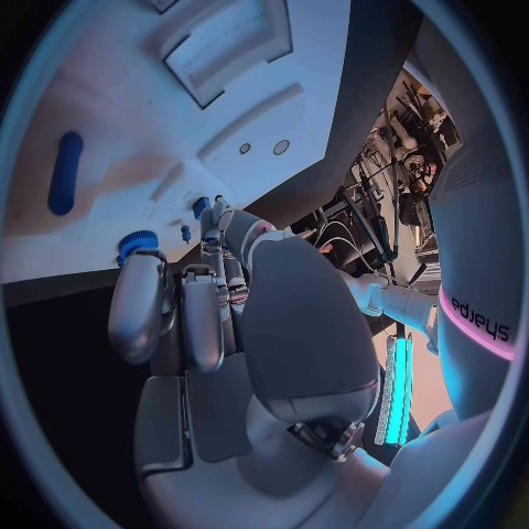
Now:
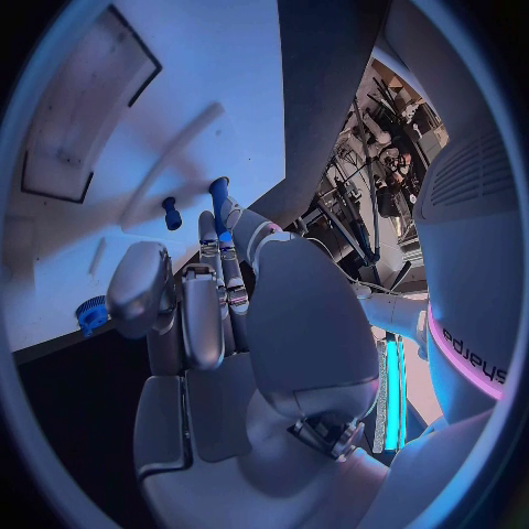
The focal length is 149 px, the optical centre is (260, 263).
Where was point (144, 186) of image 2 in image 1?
[233, 127]
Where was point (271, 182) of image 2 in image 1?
[313, 159]
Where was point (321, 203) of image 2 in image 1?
[346, 195]
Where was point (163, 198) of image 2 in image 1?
[242, 143]
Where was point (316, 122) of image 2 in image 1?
[355, 115]
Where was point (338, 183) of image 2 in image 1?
[363, 178]
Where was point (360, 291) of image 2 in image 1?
[378, 280]
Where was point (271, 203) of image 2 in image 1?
[306, 182]
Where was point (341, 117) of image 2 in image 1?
[374, 114]
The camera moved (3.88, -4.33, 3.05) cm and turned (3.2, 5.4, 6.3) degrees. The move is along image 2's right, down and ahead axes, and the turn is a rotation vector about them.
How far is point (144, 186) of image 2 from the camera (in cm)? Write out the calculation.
Match in image 1: (233, 127)
Lens distortion: too large to triangulate
Estimated depth: about 8.3 cm
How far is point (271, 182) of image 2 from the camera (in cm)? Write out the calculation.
Match in image 1: (313, 159)
Lens distortion: too large to triangulate
Estimated depth: about 21.5 cm
